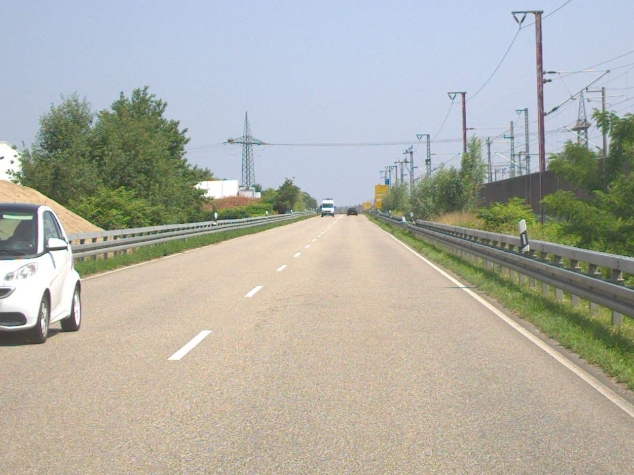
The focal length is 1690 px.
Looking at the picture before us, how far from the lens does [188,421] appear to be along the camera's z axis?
38.8 ft

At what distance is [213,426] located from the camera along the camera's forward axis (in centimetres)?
1154

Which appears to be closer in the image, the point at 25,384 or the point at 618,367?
the point at 25,384

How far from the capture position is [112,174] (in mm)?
73412

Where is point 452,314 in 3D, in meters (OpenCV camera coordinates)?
(1.89, 1.06, 23.57)

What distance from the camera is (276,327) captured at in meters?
20.9

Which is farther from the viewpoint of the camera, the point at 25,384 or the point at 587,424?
the point at 25,384

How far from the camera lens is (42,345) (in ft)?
61.0

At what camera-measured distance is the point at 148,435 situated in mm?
11136

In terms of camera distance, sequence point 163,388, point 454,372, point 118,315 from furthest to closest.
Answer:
point 118,315 > point 454,372 > point 163,388

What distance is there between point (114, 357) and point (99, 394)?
321cm

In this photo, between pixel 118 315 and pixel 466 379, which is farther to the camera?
pixel 118 315

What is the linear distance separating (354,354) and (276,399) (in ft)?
13.3

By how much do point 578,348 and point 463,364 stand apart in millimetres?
2262

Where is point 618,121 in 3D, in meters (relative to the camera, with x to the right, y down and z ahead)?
(7.62, -2.91, 42.50)

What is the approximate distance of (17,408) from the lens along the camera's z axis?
1262cm

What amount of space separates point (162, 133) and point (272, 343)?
5930cm

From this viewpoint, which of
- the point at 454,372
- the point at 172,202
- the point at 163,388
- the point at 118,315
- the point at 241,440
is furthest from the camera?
the point at 172,202

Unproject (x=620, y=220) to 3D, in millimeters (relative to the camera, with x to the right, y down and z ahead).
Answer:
(6787, -391, 37564)

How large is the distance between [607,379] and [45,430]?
18.4ft

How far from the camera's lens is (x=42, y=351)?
1739 centimetres

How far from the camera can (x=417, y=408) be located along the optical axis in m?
12.7

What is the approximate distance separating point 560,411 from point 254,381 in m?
3.03
